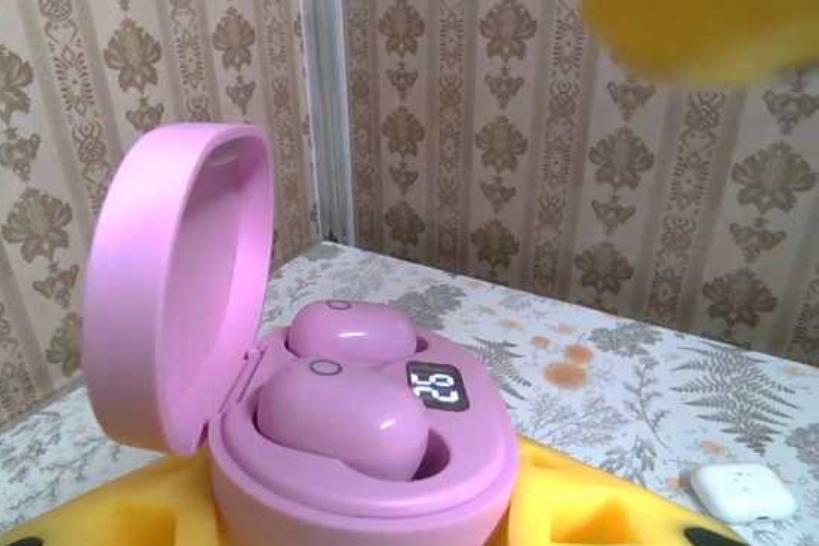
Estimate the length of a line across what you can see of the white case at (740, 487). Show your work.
True size ≈ 4.5 cm
Opposite edges: (740, 462), (742, 524)
Size in the image = √((742 - 740)² + (524 - 462)²) = 62 px
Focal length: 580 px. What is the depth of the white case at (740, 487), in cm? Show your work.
Distance = focal length × true size / size in the image = 580 × 4.5 / 62 = 42.1 cm
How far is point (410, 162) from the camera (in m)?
0.804
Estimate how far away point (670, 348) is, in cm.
58.2
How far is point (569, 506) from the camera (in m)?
0.071
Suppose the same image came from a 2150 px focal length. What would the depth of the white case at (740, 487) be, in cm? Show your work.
Distance = focal length × true size / size in the image = 2150 × 4.5 / 62 = 156.0 cm
